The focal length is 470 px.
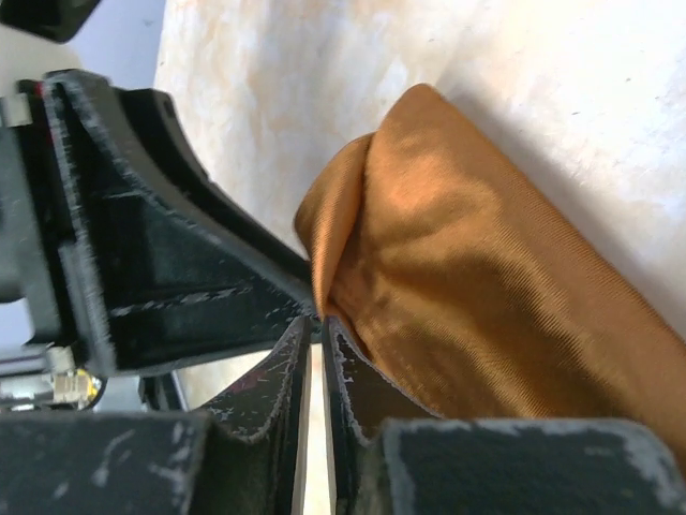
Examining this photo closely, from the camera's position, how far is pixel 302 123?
22.1 cm

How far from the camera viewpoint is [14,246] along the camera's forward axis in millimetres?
144

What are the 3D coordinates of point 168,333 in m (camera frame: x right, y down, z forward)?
(-0.064, 0.028, 0.167)

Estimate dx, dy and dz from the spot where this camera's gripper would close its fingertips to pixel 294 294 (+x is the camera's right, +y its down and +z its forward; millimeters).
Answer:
(-9, -8, 17)

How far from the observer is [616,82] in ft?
0.360

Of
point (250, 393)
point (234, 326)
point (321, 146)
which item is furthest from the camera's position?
point (321, 146)

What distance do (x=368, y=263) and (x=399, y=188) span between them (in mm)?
31

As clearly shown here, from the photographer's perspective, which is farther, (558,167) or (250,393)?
(558,167)

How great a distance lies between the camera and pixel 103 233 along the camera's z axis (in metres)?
0.152

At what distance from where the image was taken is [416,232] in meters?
0.141

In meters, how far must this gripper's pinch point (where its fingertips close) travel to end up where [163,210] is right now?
0.062

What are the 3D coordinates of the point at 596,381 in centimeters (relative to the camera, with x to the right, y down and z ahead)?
(5.4, 2.7, 10.0)

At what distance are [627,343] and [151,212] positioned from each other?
0.143 meters

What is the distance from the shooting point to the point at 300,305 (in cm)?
16.7

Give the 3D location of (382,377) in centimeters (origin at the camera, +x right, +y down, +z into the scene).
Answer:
(0.8, 2.5, 9.5)

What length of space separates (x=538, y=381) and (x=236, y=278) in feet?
0.336

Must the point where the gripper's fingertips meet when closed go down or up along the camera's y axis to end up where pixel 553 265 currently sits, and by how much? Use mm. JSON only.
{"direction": "up", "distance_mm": 20}

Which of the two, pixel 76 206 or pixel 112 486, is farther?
pixel 76 206

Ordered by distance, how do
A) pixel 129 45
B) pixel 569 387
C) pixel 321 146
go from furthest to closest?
1. pixel 129 45
2. pixel 321 146
3. pixel 569 387

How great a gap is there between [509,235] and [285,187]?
143 millimetres

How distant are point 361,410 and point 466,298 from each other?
0.063 meters

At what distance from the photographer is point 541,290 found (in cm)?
11.0

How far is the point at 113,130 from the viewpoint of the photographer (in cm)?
14.4

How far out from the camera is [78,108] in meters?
0.139

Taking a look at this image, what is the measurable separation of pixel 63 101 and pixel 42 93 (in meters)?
0.013

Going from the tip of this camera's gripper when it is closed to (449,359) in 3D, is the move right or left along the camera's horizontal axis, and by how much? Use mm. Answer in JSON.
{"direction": "right", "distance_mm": 39}

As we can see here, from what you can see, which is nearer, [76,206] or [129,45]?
[76,206]
